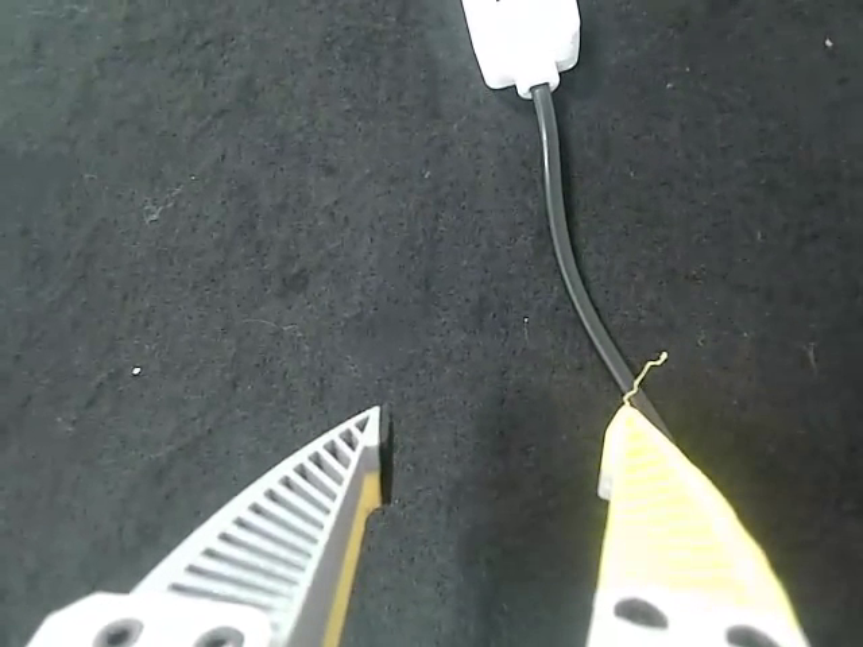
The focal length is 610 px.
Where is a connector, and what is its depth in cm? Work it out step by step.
Position in the image: (526, 41)
Edge pixels: (475, 49), (579, 49)
Apparent span = 579 − 475 = 104 px
Actual span ≈ 3.0 cm
Distance = focal length × actual span / apparent span = 610 × 3.0 / 104 = 17.6 cm
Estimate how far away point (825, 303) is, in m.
0.153
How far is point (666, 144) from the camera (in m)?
0.173
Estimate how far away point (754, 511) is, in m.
0.144
